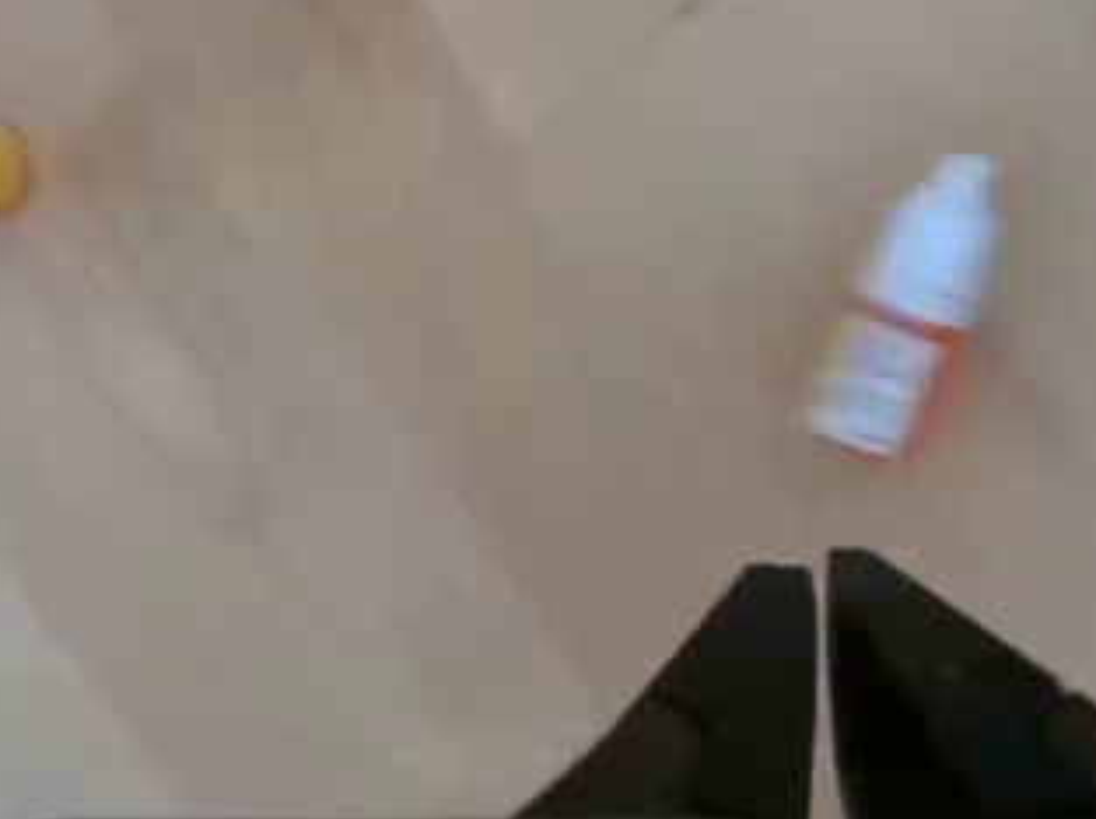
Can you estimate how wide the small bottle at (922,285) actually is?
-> 19 mm.
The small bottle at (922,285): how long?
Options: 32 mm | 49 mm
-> 49 mm
